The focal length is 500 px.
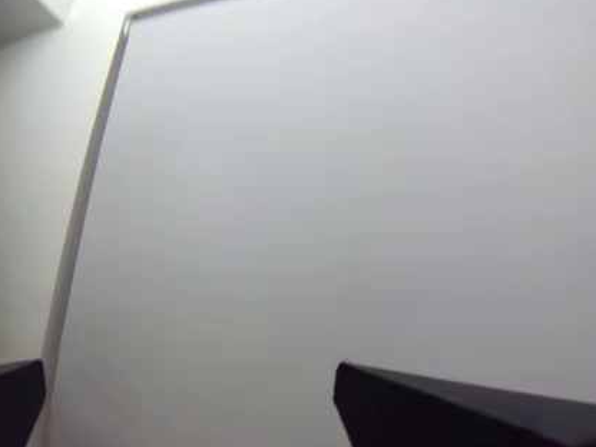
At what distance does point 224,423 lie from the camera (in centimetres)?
65.9

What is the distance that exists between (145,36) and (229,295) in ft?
2.03

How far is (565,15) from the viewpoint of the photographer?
0.76 m

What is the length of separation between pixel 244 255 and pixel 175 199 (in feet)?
0.54

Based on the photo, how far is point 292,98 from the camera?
2.718 feet

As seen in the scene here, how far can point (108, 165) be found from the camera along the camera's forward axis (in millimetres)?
878

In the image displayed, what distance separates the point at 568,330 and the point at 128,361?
26.03 inches

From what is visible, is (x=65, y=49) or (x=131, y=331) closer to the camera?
(x=131, y=331)

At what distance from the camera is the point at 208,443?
65.2 cm

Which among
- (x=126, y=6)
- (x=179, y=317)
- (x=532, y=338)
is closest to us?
(x=532, y=338)

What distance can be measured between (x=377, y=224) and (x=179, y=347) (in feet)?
1.14

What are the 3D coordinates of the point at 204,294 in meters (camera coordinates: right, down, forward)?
(-0.142, 0.108, 0.739)

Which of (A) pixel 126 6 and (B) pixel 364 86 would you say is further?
(A) pixel 126 6

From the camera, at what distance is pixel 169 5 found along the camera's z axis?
100.0cm

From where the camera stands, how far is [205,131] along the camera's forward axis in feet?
2.78

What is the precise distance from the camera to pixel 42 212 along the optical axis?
86.6cm

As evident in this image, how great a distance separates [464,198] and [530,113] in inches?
7.43

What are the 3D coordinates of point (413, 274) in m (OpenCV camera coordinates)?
(0.163, 0.069, 0.679)

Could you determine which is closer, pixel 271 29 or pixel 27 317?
pixel 27 317

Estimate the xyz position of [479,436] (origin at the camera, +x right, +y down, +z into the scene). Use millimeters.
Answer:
(28, 30, 64)

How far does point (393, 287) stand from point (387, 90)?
323mm

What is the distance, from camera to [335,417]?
0.63 m

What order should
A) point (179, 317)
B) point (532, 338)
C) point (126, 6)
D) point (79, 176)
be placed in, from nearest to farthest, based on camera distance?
point (532, 338) < point (179, 317) < point (79, 176) < point (126, 6)
